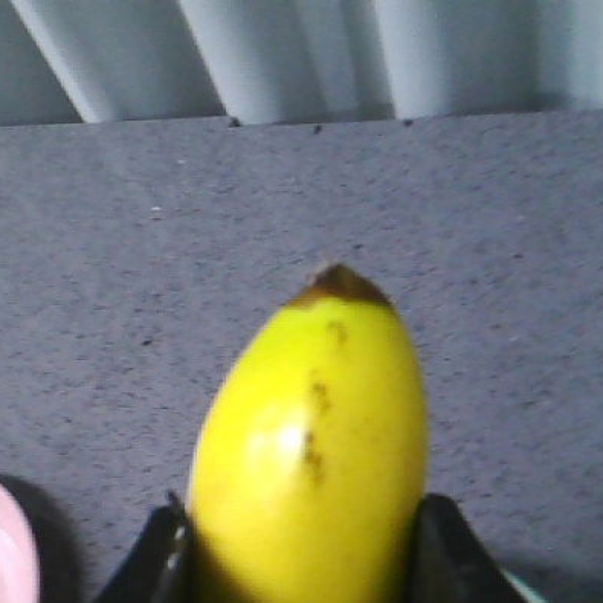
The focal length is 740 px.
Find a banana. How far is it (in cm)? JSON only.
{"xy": [310, 457], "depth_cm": 9.0}
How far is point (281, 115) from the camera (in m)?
0.55
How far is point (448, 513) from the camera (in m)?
0.10
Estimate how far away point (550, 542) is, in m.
0.32
